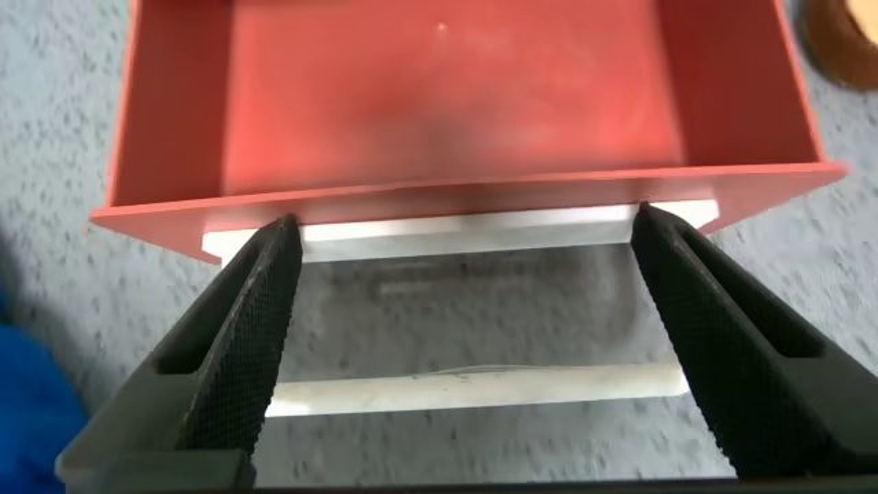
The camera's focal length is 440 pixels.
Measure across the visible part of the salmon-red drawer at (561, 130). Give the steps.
Real span ≈ 18.7 cm
Edges: (118, 130), (814, 130)
Apparent span = 814 - 118 = 696 px
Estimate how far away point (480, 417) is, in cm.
16.5
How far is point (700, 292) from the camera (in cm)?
8.8
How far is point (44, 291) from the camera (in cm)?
18.5
